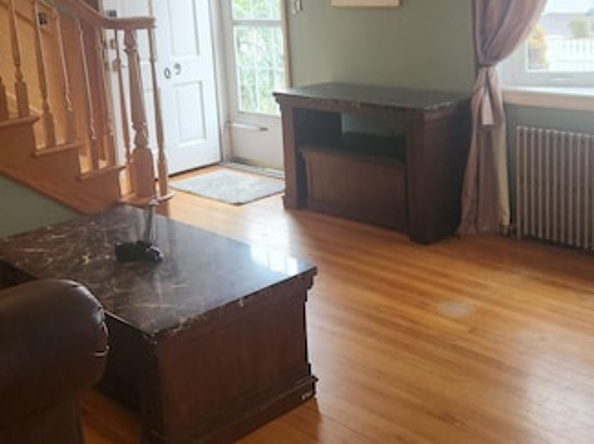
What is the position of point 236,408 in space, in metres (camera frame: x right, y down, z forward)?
(-0.19, 0.58, 2.51)

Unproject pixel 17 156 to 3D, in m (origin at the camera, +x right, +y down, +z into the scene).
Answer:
(-1.41, -0.34, 3.93)

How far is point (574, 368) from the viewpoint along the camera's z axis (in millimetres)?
2746

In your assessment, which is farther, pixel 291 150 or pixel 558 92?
pixel 291 150

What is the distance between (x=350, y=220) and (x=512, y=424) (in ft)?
7.29

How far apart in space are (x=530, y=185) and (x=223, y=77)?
2915 mm

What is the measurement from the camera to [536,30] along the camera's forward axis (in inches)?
155

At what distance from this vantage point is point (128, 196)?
14.4 ft

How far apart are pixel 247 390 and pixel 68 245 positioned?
0.91 metres

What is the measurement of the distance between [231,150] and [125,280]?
3.62 metres

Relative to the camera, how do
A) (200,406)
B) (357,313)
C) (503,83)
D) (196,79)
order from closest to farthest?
1. (200,406)
2. (357,313)
3. (503,83)
4. (196,79)

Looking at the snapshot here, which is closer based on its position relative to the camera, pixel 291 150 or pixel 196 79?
pixel 291 150

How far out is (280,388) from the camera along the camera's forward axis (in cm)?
261

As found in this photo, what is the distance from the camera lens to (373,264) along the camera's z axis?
3.86 metres

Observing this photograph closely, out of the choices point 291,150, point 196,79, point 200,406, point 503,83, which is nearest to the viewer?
point 200,406

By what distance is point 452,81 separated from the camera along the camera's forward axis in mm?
4227

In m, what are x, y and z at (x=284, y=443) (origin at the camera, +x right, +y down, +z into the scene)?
(-0.03, 0.68, 2.47)

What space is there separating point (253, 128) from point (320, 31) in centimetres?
114

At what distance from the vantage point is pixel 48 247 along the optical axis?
9.53 feet

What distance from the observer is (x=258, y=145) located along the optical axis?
5873 mm

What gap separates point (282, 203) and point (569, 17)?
213 cm

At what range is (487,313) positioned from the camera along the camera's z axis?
3.22 metres

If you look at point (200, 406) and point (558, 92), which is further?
point (558, 92)
